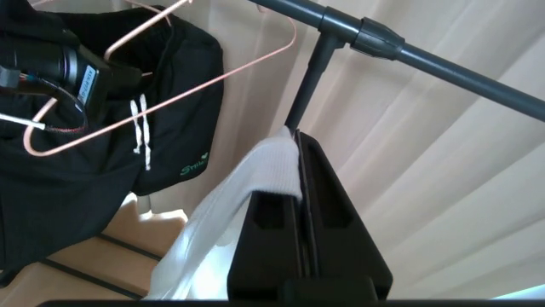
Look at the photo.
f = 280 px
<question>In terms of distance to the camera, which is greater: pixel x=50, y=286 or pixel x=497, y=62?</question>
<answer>pixel x=50, y=286</answer>
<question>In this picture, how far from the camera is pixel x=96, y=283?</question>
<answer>~41.9 inches</answer>
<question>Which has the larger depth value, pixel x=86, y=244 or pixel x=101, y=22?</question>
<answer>pixel x=86, y=244</answer>
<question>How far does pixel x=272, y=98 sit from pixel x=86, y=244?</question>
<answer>~39.9 inches</answer>
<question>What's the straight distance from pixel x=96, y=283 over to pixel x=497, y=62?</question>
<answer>~54.8 inches</answer>
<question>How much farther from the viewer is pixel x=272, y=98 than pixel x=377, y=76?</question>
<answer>~4.4 inches</answer>
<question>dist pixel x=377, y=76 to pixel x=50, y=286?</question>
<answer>~51.5 inches</answer>
